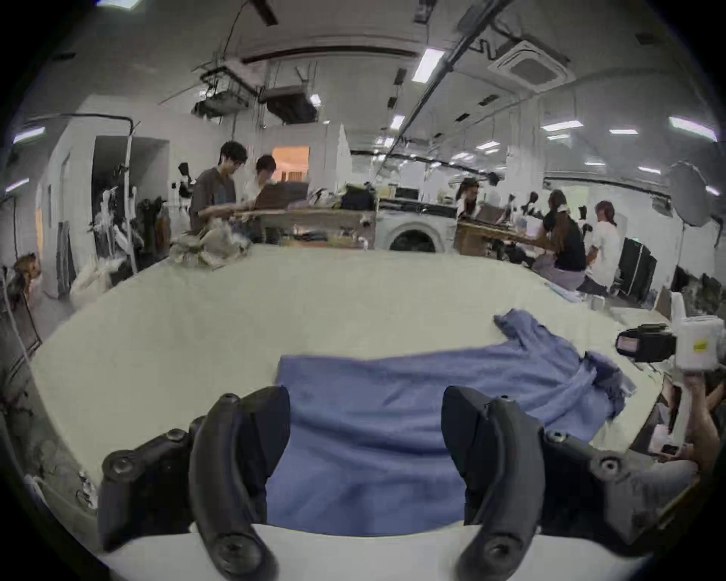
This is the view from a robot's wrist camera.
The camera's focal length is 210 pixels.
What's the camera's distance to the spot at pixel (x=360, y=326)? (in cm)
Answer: 42.3cm
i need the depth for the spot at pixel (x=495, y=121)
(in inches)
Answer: 193.0in
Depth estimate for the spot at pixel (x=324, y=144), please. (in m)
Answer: 5.117m
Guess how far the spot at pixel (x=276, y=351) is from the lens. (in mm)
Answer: 327mm
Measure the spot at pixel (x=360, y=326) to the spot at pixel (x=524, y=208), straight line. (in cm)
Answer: 459.3cm
